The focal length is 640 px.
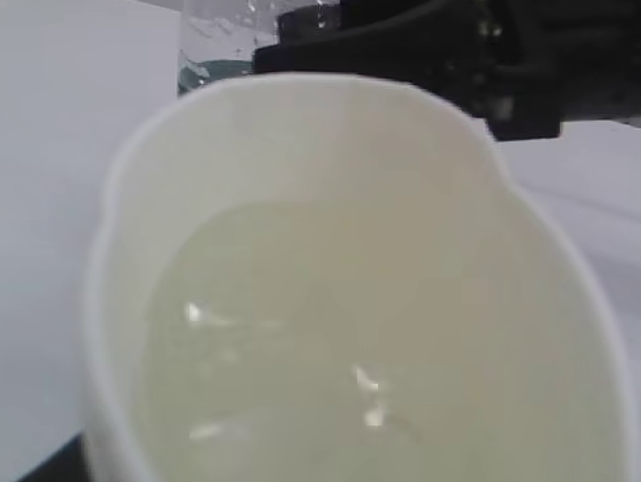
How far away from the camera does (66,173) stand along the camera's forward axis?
30.7cm

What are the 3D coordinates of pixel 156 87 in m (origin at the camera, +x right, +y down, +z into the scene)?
(-0.102, -0.096, 0.398)

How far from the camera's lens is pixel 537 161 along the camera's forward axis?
0.408 meters

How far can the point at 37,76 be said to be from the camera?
0.385m

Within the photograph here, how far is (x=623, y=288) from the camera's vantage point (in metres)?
0.311

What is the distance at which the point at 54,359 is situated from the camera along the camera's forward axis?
0.217 meters

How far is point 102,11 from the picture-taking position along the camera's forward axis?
492mm

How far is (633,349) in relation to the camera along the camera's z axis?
275mm

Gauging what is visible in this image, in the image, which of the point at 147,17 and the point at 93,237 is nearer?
the point at 93,237

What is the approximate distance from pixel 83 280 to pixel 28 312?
0.024m

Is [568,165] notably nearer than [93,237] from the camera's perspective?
No

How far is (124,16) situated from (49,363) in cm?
35.1

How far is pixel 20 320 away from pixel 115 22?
315 millimetres

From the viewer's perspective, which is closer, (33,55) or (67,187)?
(67,187)

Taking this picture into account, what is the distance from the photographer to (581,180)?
39.7 centimetres

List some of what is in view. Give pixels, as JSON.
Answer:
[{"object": "bottle", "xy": [255, 11]}, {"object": "cup", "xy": [360, 335]}]

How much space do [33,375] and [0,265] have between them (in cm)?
6.0

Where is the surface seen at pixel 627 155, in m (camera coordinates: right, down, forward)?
(0.203, -0.057, 0.439)
